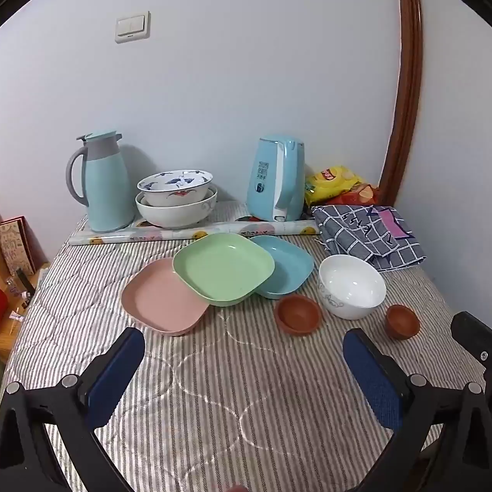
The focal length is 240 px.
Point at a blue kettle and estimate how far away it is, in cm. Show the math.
Pixel: (275, 198)
Opposite edges: (250, 177), (304, 179)
Span in pixels = sqrt((304 - 250)^2 + (179 - 177)^2) = 54 px
Real span ≈ 12.8 cm
Depth = focal length * real span / span in pixels = 240 * 12.8 / 54 = 56.9 cm
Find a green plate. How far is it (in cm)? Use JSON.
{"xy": [223, 267], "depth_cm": 39.8}
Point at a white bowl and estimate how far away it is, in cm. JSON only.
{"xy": [352, 287], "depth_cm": 39.8}
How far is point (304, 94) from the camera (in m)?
0.52
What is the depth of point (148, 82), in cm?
43.5
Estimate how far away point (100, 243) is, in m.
0.48
